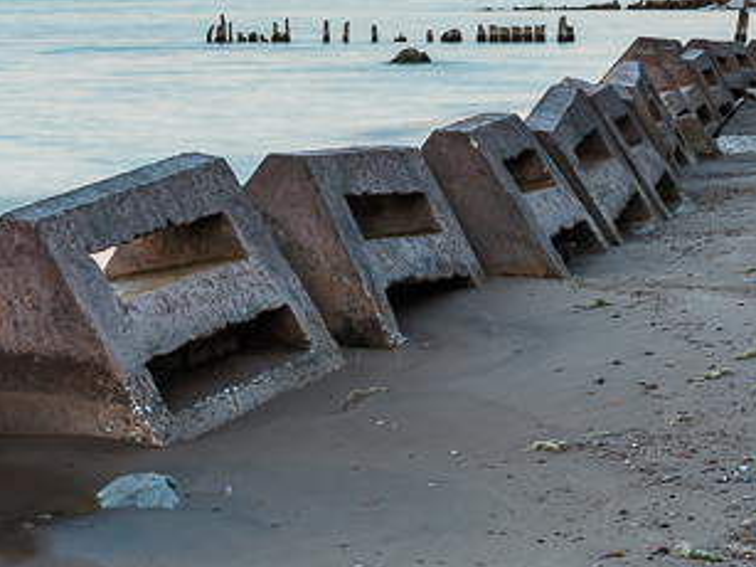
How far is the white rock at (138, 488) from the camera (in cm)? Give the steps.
Endpoints: (96, 496), (179, 496)
True span ~ 27.0 cm
Span in the image = 179 - 96 = 83 px
Focal length ~ 1430 px
Distance = focal length * true span / span in the image = 1430 * 27.0 / 83 = 465.2 cm
